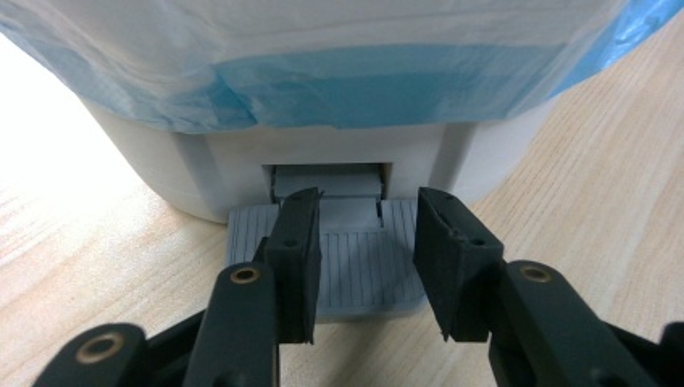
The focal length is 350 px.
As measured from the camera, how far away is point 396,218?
0.344 ft

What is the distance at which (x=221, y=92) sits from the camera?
0.067m

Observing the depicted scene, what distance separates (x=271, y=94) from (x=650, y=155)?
0.180 m

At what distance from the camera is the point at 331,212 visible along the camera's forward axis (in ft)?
0.338

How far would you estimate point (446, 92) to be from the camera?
0.239ft

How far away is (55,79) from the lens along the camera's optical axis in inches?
7.43

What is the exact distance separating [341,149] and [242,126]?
0.090 feet

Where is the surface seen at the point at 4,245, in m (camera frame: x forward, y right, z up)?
(0.128, -0.124, -0.019)

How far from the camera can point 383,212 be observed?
105 millimetres

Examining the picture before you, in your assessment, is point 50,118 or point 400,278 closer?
point 400,278

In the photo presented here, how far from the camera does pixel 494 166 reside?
0.379 feet

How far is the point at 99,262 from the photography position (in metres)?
0.125

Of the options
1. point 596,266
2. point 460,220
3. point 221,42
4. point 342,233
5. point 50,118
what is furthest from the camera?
point 50,118

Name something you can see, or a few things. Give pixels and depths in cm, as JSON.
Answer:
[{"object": "ribbed grey pedal", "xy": [354, 262], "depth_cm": 9.7}]

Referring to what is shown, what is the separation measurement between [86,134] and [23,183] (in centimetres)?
3.2

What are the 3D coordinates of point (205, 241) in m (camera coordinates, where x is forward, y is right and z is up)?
(0.130, -0.051, -0.018)

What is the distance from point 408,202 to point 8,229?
15.0 centimetres

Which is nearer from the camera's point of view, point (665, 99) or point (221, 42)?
point (221, 42)
